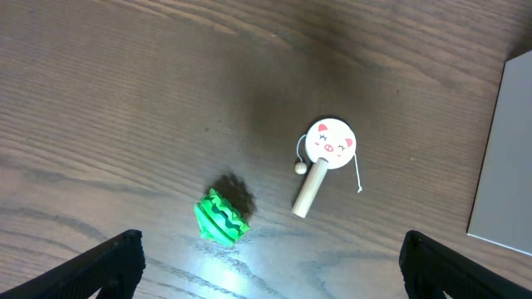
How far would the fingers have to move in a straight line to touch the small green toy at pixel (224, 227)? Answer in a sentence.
The Euclidean distance from the gripper fingertips to the small green toy at pixel (224, 227) is 14.0 cm.
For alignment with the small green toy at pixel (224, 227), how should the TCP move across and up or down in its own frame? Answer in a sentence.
Aligning the claw with the small green toy at pixel (224, 227) in the gripper's frame takes 3.6 cm to the left and 8.6 cm down.
